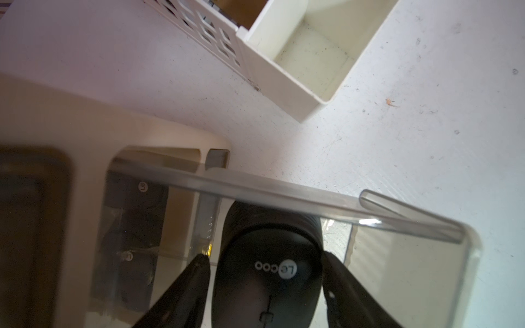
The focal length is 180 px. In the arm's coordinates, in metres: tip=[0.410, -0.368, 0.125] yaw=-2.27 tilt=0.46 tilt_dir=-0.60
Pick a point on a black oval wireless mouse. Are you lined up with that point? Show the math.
Black oval wireless mouse: pixel (270, 283)
Spot straight below the gripper: (263, 265)
Offset right in the picture ~ 0.004 m
Offset up in the picture ~ -0.003 m
Picture right, in the arm's axes = (cos(yaw), sin(yaw)) = (cos(-2.27), sin(-2.27)) = (-0.644, -0.765)
Picture up, in the arm's axes = (-sin(yaw), cos(yaw)) = (0.765, -0.644)
Move = offset right * picture right + offset up * picture up = 0.004 * (-0.644, -0.765) + (-0.003) * (0.765, -0.644) = (-0.005, -0.001) m
Goal = tip + move = (0.410, -0.368) + (-0.005, -0.001) = (0.405, -0.369) m
Distance to move = sqrt((-0.005)**2 + (-0.001)**2) = 0.005 m
Lined up (within 0.02 m)? 0.005 < 0.02, so yes
